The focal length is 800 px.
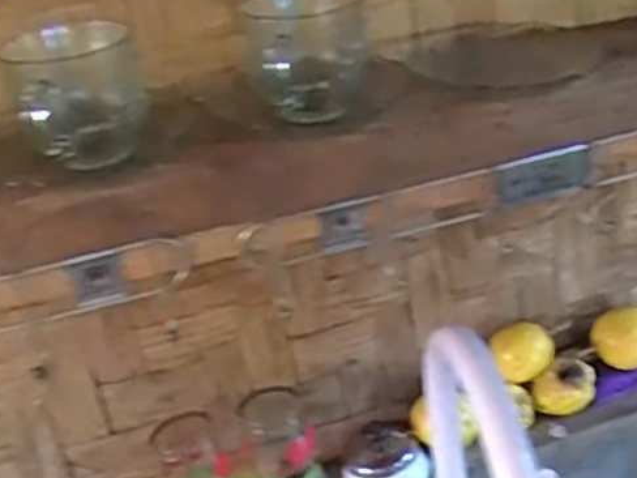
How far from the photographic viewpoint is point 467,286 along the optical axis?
707mm

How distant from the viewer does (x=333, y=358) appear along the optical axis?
0.702 meters

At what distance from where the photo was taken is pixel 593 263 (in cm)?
73.6

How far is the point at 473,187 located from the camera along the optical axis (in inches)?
17.81

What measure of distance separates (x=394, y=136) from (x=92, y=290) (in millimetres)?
199

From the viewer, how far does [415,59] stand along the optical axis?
59.1cm

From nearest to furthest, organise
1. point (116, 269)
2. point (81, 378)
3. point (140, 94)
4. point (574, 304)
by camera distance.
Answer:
point (116, 269) < point (140, 94) < point (81, 378) < point (574, 304)

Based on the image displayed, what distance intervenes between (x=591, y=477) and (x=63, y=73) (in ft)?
1.764

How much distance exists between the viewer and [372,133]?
501mm

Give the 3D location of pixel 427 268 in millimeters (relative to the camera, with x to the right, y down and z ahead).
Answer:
(96, 26, 697)

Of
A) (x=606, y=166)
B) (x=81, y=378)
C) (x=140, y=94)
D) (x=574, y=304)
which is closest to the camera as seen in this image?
(x=606, y=166)

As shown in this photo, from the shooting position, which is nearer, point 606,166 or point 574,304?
point 606,166

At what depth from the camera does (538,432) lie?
26.70 inches

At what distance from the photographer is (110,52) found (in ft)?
1.668

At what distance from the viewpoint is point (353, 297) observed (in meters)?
0.672

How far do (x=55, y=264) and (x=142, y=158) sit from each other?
0.116 meters

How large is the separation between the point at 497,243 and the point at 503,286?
0.045 meters

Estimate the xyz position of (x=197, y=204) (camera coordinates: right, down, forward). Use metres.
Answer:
(-0.067, -0.019, 0.447)

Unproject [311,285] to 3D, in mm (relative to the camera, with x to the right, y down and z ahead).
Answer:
(-6, 38, 664)

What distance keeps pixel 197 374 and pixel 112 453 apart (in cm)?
9.8

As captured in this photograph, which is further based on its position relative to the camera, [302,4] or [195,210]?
[302,4]

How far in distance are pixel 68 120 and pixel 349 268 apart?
0.838 ft

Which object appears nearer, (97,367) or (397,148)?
(397,148)
